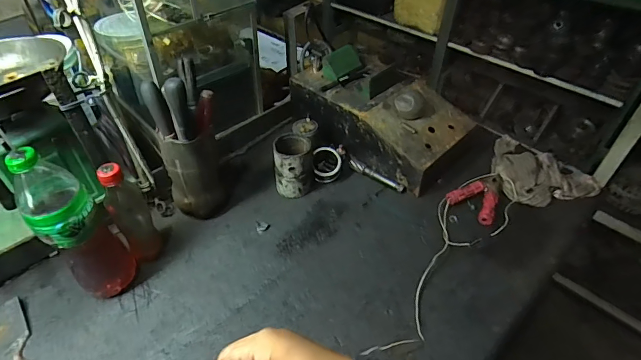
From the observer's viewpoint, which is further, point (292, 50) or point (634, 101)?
point (634, 101)

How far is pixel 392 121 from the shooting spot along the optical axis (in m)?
0.734

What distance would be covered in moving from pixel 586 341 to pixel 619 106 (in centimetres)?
74.2

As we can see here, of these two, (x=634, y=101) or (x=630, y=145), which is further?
(x=634, y=101)

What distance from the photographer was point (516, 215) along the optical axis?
2.352 ft

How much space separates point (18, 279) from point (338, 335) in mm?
526

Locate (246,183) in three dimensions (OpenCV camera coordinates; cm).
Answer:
(-15.2, 0.7, 78.1)

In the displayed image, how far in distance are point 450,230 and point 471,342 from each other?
188 millimetres

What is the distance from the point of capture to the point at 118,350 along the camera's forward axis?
53.9cm

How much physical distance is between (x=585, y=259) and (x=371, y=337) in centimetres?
112.5

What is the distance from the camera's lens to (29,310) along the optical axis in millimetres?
569

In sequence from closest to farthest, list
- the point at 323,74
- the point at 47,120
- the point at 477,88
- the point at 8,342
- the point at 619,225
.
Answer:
the point at 8,342 → the point at 47,120 → the point at 323,74 → the point at 619,225 → the point at 477,88

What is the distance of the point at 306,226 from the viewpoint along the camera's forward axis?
692 millimetres

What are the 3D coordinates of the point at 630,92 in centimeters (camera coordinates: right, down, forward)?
(93.6, -26.8, 123.7)

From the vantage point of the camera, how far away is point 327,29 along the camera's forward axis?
6.478 feet

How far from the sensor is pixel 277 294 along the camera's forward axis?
604 mm

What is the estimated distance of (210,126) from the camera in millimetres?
603

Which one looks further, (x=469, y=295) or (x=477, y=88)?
(x=477, y=88)

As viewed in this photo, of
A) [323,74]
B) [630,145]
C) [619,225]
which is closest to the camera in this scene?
[323,74]

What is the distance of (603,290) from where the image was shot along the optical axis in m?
1.356

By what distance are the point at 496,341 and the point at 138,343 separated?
0.508 meters

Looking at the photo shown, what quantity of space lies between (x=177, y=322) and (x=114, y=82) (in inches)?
27.46

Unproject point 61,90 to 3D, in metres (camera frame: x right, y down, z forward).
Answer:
(-0.336, -0.117, 0.477)
